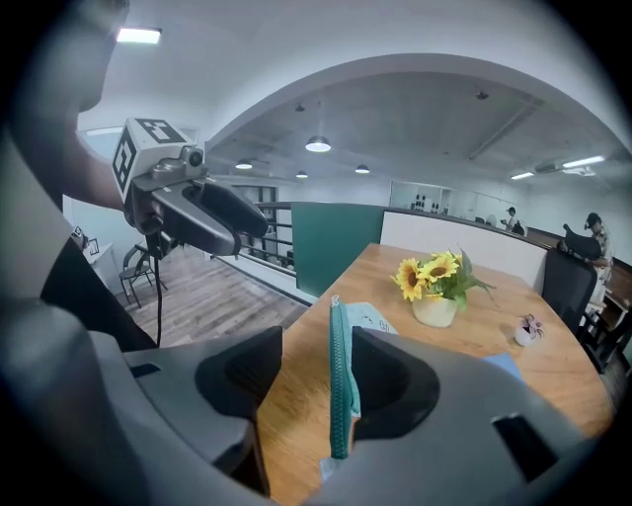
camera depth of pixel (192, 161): 0.4 ft.
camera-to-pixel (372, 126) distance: 9.0 ft.
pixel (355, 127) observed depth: 9.6 ft.
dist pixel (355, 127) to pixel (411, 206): 10.1 ft.
